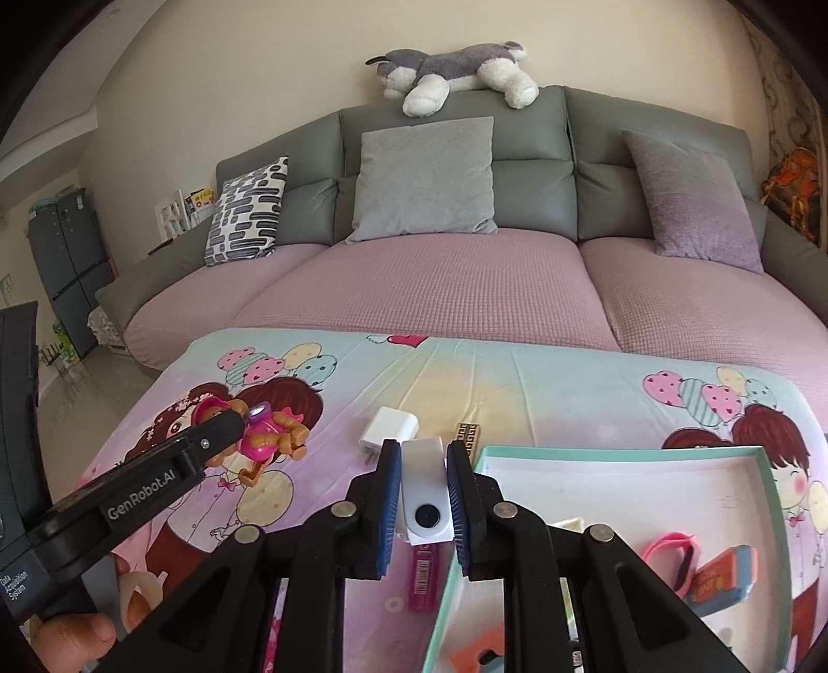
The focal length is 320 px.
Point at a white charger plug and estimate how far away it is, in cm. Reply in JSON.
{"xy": [387, 426], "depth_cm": 28.3}
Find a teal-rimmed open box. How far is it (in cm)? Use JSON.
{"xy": [594, 453], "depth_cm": 21.9}
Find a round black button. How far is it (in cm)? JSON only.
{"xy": [428, 517], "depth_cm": 11.0}
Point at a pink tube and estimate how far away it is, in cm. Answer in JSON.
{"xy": [424, 574], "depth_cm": 19.0}
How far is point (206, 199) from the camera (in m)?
1.37
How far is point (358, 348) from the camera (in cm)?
42.6
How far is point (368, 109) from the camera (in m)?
0.85
